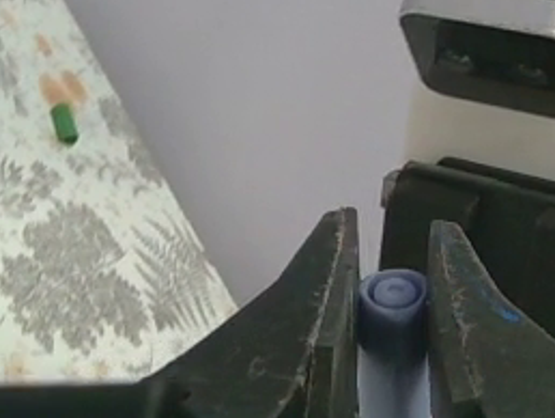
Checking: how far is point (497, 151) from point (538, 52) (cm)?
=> Straight line: 3.7 centimetres.
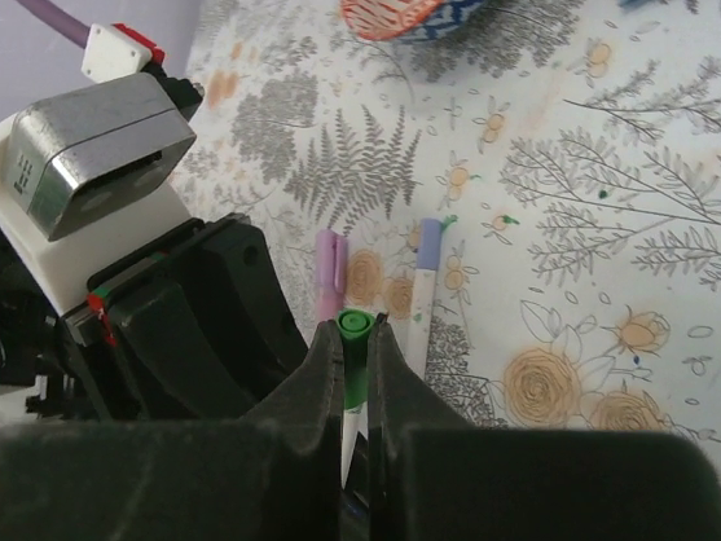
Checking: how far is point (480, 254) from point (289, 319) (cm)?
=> Straight line: 12.7 centimetres.
